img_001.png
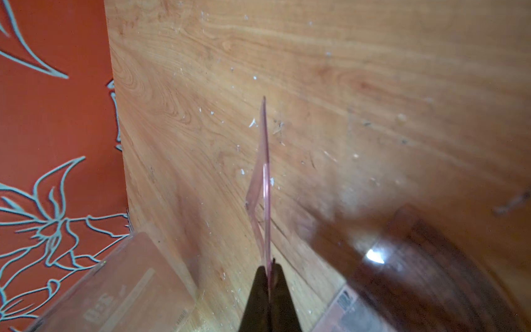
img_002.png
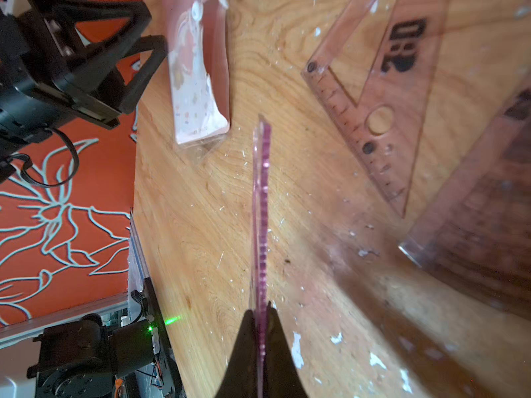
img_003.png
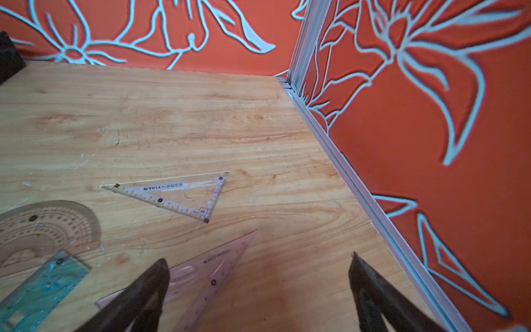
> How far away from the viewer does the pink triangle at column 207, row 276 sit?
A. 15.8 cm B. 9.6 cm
A.
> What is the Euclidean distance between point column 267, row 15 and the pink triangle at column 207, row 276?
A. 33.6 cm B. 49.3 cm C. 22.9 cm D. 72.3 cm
B.
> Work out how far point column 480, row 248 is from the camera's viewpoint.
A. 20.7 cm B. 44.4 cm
A.
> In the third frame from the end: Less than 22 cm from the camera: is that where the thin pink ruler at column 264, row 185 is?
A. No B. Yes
B.
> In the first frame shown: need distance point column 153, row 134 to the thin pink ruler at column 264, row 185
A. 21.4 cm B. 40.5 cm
A.
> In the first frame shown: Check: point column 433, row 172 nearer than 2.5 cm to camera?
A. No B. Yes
A.
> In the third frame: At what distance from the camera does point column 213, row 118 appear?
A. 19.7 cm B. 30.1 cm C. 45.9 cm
B.
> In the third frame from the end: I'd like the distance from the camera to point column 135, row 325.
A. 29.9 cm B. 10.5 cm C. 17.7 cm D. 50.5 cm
C.
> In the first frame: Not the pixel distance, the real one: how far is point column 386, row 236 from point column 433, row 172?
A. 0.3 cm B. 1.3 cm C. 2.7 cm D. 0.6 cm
C.
